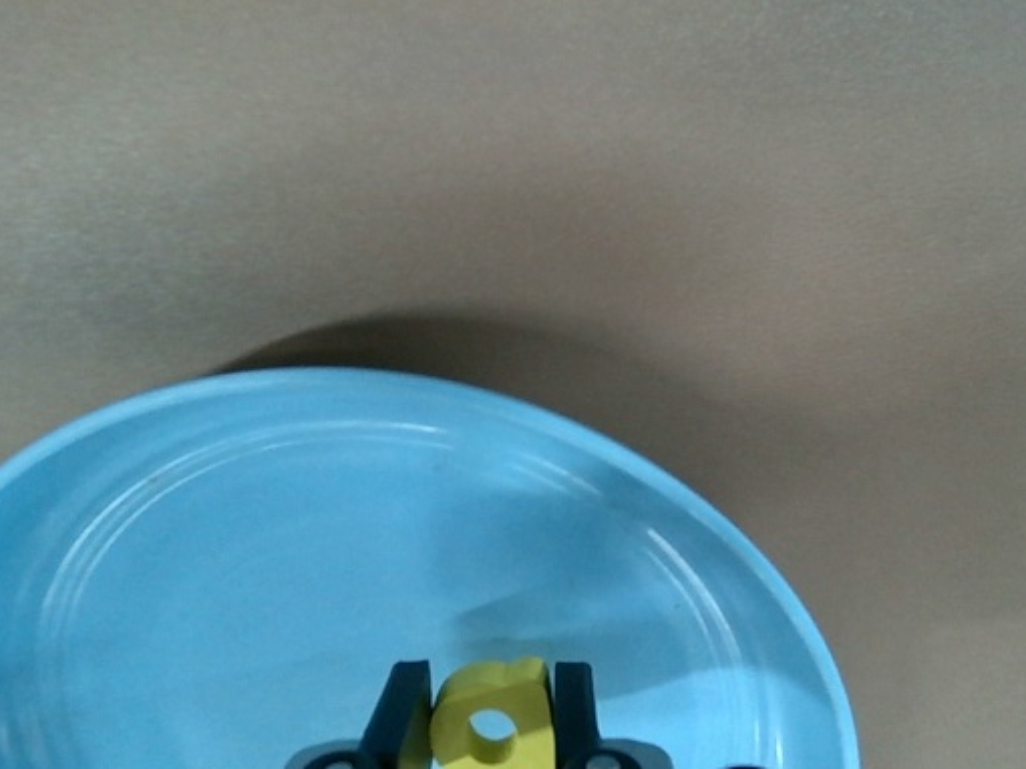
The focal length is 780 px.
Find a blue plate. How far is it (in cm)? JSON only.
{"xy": [194, 588], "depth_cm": 16.4}
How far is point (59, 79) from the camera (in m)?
0.13
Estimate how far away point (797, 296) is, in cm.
14.3
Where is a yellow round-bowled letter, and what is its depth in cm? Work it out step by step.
Pixel: (461, 751)
Endpoints: (429, 731), (553, 718)
Apparent size = √((553 - 429)² + (731 - 718)²) = 125 px
Physical size ≈ 2.3 cm
Distance from the camera = focal length × physical size / apparent size = 780 × 2.3 / 125 = 14.4 cm
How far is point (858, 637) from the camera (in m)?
0.17
